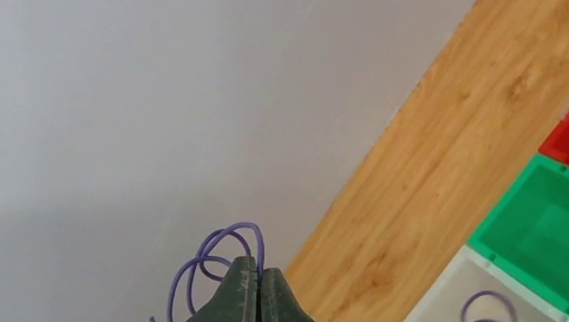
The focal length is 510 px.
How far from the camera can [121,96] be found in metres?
0.580

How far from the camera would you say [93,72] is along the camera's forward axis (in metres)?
0.556

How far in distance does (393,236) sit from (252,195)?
0.207m

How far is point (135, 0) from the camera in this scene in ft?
1.809

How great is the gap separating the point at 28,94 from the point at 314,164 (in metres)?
0.399

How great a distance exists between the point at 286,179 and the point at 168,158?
18.7 centimetres

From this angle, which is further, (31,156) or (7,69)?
(31,156)

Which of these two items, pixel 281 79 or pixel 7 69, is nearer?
pixel 7 69

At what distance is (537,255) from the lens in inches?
22.57

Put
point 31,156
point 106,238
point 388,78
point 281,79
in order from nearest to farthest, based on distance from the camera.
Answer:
point 31,156 → point 106,238 → point 281,79 → point 388,78

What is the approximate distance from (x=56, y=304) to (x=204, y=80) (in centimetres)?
34.8

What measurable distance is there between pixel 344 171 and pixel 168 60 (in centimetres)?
33.5

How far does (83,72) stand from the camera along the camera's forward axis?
55.1 centimetres

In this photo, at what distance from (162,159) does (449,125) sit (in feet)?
1.307

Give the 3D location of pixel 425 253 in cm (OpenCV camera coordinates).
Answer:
(18.5, 12.1, 66.9)

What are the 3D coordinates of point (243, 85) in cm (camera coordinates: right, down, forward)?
(-5.2, -9.4, 65.6)

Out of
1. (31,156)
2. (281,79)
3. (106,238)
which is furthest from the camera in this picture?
(281,79)

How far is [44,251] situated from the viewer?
60.2 centimetres

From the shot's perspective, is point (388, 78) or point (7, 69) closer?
point (7, 69)

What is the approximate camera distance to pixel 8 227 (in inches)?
22.45

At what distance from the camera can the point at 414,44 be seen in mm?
772

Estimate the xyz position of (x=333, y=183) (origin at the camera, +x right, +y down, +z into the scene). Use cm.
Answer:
(7.5, 3.6, 79.9)

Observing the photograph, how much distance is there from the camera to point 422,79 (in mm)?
802
